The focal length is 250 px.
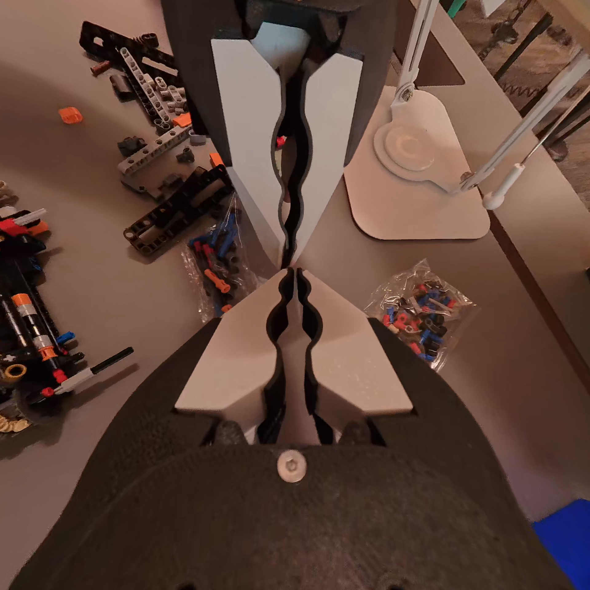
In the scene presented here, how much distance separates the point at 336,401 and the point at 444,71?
0.518 metres

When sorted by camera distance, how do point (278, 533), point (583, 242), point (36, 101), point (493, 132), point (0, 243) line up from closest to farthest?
point (278, 533)
point (0, 243)
point (36, 101)
point (583, 242)
point (493, 132)

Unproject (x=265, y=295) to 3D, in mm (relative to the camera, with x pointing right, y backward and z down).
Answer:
(-13, -107, 0)

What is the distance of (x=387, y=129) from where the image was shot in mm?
292

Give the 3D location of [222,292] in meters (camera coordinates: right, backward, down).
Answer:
(-0.057, -0.195, -0.002)

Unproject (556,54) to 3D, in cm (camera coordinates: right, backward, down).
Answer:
(232.2, -219.4, -213.2)

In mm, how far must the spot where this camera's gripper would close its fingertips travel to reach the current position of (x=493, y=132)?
398

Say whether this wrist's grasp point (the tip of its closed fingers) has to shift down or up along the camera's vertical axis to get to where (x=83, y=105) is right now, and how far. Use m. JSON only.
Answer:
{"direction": "up", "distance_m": 0.163}

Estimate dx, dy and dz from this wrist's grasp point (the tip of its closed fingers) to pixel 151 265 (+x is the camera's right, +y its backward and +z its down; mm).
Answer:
(-115, -45, -8)

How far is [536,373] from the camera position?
23.5 cm

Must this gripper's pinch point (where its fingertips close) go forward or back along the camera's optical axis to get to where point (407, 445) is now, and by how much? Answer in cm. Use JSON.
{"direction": "back", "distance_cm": 9.6}

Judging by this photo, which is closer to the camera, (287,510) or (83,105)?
(287,510)

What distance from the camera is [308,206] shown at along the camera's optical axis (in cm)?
12.9

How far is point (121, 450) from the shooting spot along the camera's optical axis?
5.5cm

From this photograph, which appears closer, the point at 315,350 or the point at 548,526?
the point at 315,350

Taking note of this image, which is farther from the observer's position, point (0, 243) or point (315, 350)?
point (0, 243)

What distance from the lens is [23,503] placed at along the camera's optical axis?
5.55 inches

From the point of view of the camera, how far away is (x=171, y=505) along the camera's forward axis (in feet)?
0.144

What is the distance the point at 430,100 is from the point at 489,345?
1.063 feet

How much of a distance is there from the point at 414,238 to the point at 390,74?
0.261 meters

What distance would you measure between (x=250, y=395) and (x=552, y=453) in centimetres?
29.6

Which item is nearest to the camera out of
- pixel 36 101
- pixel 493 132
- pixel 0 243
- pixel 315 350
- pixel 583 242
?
pixel 315 350

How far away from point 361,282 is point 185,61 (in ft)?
0.618

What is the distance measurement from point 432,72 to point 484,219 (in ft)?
0.830

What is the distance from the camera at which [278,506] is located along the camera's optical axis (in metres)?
0.044

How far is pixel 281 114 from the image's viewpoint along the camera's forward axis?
0.106 m

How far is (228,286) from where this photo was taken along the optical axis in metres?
0.195
